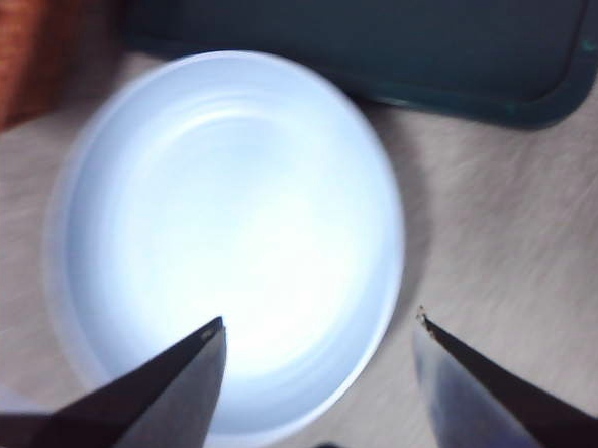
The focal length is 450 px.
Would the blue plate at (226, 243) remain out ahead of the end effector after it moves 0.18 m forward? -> Nope
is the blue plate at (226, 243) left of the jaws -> Yep
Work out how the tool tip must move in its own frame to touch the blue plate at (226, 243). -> Left 0.052 m, then down 0.022 m, then forward 0.124 m
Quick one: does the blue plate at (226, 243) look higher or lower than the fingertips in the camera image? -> Higher
